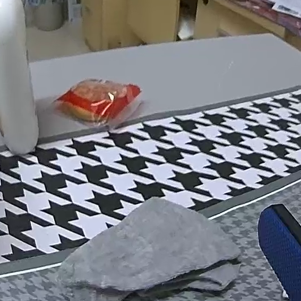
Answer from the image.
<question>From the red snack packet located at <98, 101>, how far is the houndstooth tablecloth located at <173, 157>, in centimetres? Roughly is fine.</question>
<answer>9 centimetres</answer>
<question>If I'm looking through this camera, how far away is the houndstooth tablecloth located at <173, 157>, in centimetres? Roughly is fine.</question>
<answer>30 centimetres</answer>
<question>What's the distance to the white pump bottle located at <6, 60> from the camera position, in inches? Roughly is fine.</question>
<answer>9 inches</answer>
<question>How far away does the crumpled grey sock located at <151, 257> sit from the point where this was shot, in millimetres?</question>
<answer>181 millimetres</answer>
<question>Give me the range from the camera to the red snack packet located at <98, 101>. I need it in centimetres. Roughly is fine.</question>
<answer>32 centimetres</answer>
